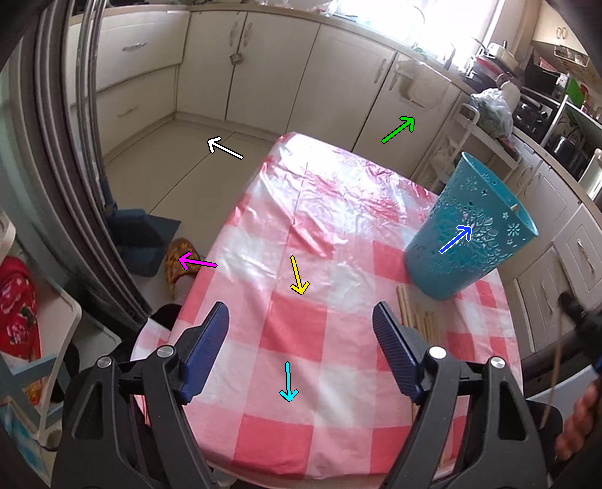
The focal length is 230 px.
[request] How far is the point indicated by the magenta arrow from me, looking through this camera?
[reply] about 564 millimetres
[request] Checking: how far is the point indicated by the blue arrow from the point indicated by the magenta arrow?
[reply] about 623 millimetres
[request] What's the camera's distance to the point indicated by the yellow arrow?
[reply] about 219 millimetres
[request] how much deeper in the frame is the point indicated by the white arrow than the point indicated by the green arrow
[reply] about 181 millimetres
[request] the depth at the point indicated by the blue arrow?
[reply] about 189 millimetres
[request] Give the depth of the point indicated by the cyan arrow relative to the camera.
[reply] about 150 millimetres
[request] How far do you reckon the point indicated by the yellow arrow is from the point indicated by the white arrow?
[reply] about 1191 millimetres
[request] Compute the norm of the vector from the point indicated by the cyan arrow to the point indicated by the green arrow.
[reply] about 1220 millimetres
